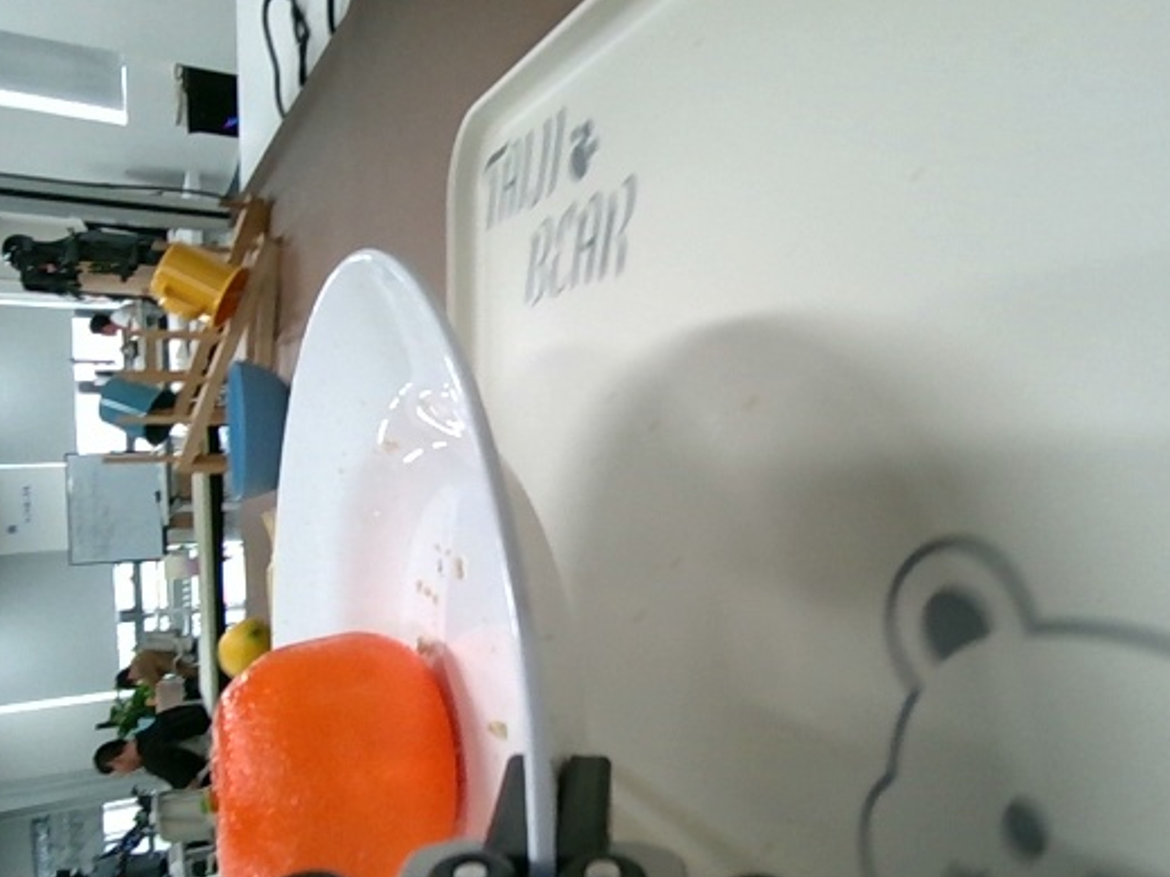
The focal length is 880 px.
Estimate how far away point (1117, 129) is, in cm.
13.1
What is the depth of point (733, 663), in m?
0.22
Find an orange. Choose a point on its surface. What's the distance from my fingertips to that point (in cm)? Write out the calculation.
Where the fingertips would meet: at (563, 810), depth ≈ 16.4 cm
Orange: at (337, 754), depth ≈ 19.8 cm
Forward = object depth - fingertip depth = 19.8 - 16.4 = 3.4 cm
Right of the fingertips ≈ -5.4 cm
Down from the fingertips ≈ 0.0 cm
Distance = sqrt(forward^2 + right^2 + down^2) = sqrt(3.4^2 + (-5.4)^2 + 0.0^2) = 6.4 cm
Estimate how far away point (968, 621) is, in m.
0.16
